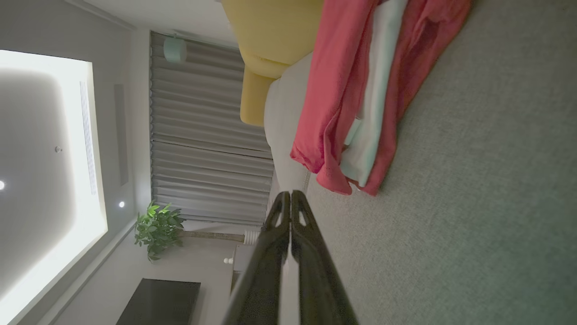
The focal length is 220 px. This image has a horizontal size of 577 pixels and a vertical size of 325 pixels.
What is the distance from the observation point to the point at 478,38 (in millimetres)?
122

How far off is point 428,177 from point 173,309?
9.748 feet

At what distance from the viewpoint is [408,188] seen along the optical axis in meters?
0.160

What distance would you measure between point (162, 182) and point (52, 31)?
236.8cm

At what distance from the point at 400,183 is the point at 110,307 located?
326.9 centimetres

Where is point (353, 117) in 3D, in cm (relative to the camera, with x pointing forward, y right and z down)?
(18.0, 5.2, -5.1)

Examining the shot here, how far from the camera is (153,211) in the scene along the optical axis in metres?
3.302

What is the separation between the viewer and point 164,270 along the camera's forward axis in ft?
9.545

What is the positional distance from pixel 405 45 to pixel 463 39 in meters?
0.033

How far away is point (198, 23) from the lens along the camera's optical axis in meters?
2.118

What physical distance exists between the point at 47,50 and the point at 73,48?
12.74 inches

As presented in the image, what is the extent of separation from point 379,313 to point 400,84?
0.575 ft

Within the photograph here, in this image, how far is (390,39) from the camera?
147mm

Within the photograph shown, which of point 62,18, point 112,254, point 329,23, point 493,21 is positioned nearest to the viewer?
point 493,21

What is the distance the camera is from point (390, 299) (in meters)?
0.163

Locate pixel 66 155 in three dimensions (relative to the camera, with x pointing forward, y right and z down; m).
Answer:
(2.131, -2.223, -0.249)

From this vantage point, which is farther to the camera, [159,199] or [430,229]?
[159,199]

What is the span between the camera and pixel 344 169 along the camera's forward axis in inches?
7.94

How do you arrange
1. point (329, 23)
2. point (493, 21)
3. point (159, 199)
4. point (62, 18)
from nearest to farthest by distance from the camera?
point (493, 21), point (329, 23), point (62, 18), point (159, 199)

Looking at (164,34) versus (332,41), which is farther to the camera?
(164,34)

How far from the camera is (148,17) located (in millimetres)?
2248

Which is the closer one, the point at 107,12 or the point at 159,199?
the point at 107,12

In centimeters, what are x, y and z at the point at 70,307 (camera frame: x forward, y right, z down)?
(217.3, -226.2, 131.5)
